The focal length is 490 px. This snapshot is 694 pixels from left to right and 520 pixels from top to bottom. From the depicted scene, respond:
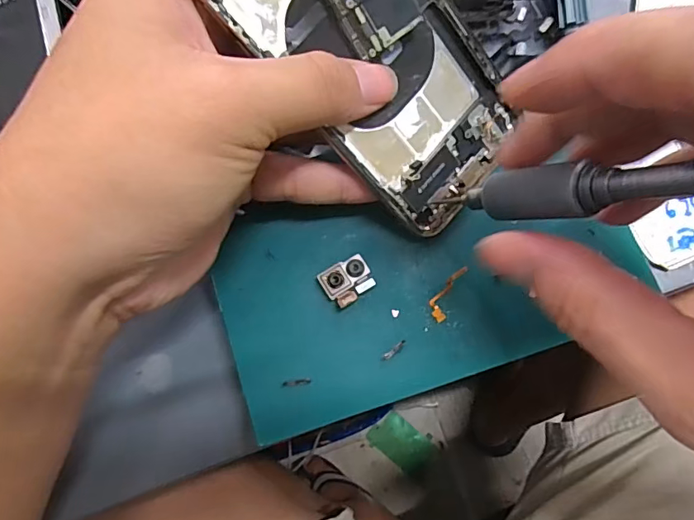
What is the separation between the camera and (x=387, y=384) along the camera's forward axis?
184 mm

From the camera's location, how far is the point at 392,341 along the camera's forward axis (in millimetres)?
188

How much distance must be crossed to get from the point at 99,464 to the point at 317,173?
15.0 cm

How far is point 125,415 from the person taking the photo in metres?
0.20

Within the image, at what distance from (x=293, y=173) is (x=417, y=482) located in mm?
815

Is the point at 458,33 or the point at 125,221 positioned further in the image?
the point at 458,33

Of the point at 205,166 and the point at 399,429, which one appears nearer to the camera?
the point at 205,166

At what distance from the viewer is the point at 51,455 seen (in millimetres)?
160

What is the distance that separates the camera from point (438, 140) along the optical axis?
195 millimetres

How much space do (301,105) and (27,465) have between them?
142 mm

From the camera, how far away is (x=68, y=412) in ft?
0.52

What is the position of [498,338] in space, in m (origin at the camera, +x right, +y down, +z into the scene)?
(0.058, 0.030, 0.186)

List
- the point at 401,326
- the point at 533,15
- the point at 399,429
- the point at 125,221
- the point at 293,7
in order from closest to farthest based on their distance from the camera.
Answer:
the point at 125,221, the point at 293,7, the point at 401,326, the point at 533,15, the point at 399,429

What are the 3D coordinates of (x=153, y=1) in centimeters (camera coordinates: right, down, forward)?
(-5.5, -7.3, 14.2)

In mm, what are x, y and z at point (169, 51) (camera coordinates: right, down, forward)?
(-48, -56, 134)

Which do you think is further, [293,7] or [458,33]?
[458,33]

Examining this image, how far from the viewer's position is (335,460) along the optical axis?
865mm

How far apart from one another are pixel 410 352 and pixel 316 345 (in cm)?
3.6

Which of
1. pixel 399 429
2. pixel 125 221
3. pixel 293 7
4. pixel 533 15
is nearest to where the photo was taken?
pixel 125 221

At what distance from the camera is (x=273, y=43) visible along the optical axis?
16.7 cm

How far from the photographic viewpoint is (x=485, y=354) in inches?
7.28

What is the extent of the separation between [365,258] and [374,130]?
0.05m

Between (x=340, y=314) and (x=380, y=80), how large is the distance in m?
0.09
